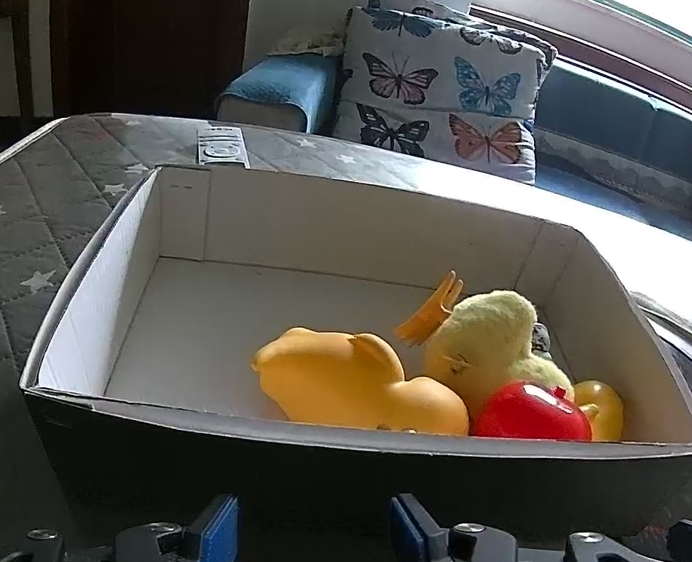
How far does the camera sit from the small yellow toy at (604, 405)?
1) 24.5 cm
2) 45.5 cm
3) 84.6 cm
=> 1
What's the distance to the plush duck at (496, 340) from the camera position?
1) 24.3 cm
2) 8.1 cm
3) 4.7 cm
4) 14.1 cm
=> 1
Please verify whether the lens is less than 38 cm from the box at (167, 445).
1) Yes
2) No
=> 1
Which is nearer to us in this shot, pixel (599, 293) or pixel (210, 441)?
1) pixel (210, 441)
2) pixel (599, 293)
=> 1
The small yellow toy at (604, 405) from the plush duck at (496, 340), distance?
1) 3.1 cm
2) 2.0 cm
3) 6.9 cm
4) 4.6 cm
=> 3
What's the distance to the red toy at (529, 411) from the camera position?
1) 14.1 cm
2) 31.0 cm
3) 9.5 cm
4) 20.9 cm
=> 4
